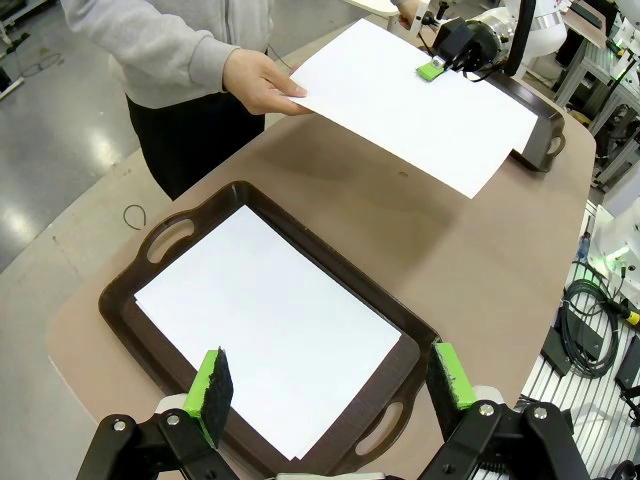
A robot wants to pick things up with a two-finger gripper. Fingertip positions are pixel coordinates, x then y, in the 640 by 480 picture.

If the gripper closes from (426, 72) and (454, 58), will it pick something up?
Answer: No

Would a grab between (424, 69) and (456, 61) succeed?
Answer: No

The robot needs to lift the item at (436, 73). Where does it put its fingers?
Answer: [[426, 56], [451, 76]]

